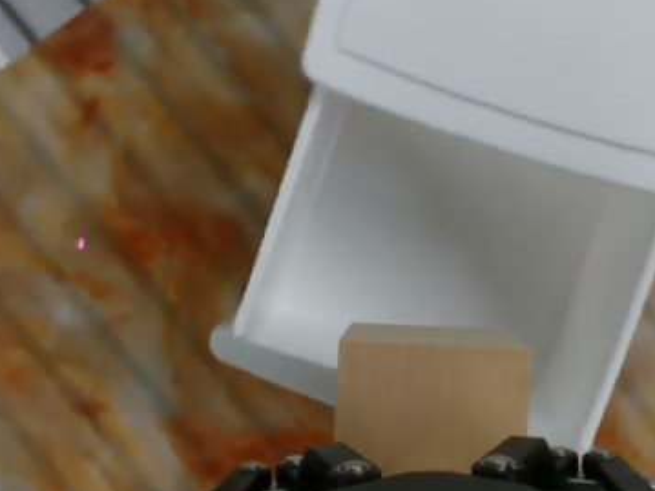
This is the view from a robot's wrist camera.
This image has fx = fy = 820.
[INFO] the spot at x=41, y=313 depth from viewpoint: 0.537 m
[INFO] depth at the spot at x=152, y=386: 0.536 m
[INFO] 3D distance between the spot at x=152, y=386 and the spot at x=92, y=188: 0.128 m
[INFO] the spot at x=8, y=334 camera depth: 0.540 m
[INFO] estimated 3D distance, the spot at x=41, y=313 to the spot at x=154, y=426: 0.098 m
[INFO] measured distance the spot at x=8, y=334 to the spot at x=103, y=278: 0.068 m
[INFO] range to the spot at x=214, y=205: 0.525 m
